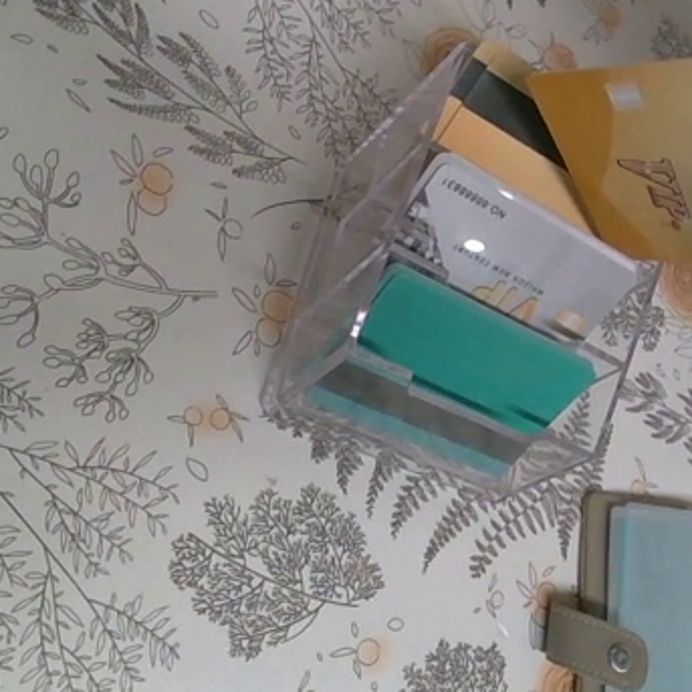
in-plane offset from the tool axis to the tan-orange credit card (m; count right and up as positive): (0.092, 0.029)
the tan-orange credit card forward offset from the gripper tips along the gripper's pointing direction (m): 0.159
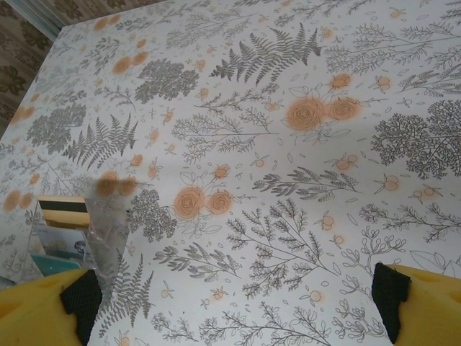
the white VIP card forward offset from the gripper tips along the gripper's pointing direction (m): 0.198
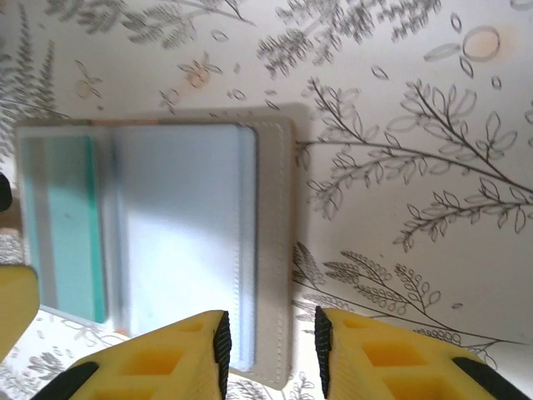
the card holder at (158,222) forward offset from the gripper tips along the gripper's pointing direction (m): 0.049
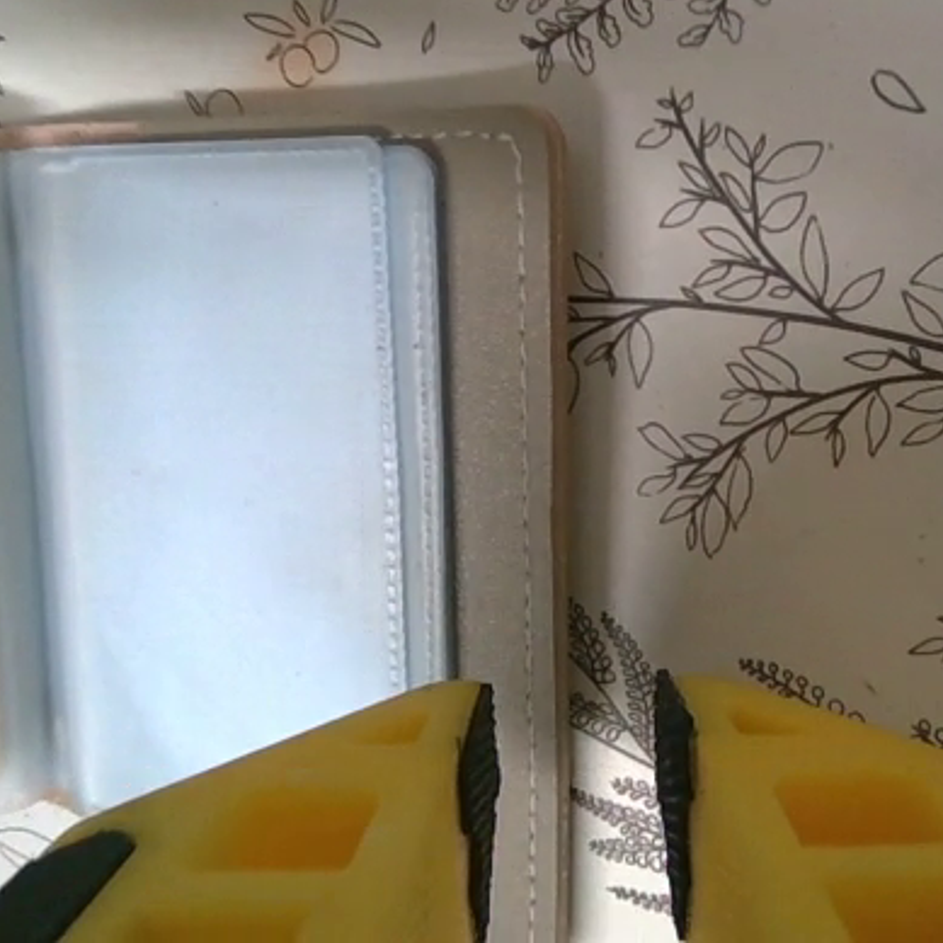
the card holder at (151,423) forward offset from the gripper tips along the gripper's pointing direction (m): 0.040
